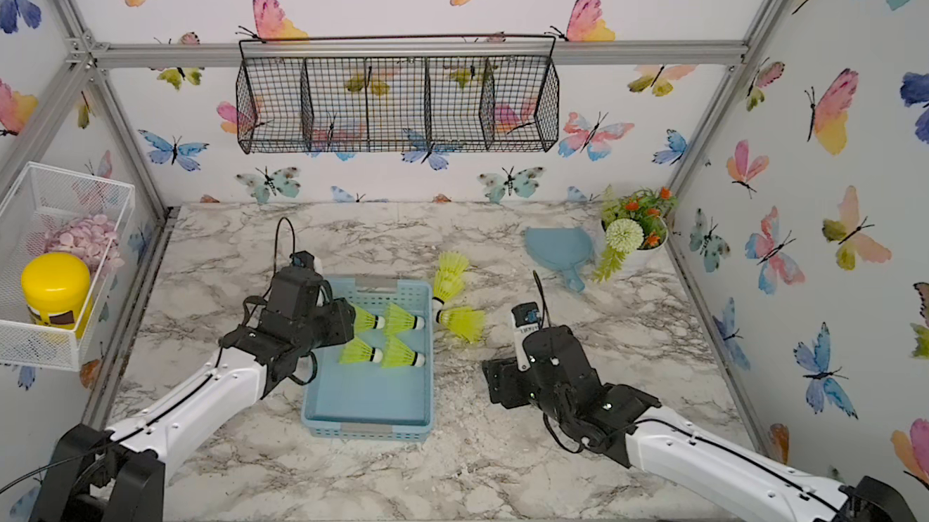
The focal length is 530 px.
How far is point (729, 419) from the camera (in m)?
0.917
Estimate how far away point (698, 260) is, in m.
1.145
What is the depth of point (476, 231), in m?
1.201
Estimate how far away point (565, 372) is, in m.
0.628
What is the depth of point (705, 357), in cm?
99.4
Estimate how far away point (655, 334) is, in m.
1.029
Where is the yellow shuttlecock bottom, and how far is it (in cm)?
(396, 320), 100.5 cm
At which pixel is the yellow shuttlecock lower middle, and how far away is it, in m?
(395, 353), 0.958 m
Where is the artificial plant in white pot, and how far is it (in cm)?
(633, 223), 98.9 cm
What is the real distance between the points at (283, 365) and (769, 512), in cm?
49.9
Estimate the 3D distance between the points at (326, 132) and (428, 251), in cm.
33.5
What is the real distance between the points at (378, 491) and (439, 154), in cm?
68.9
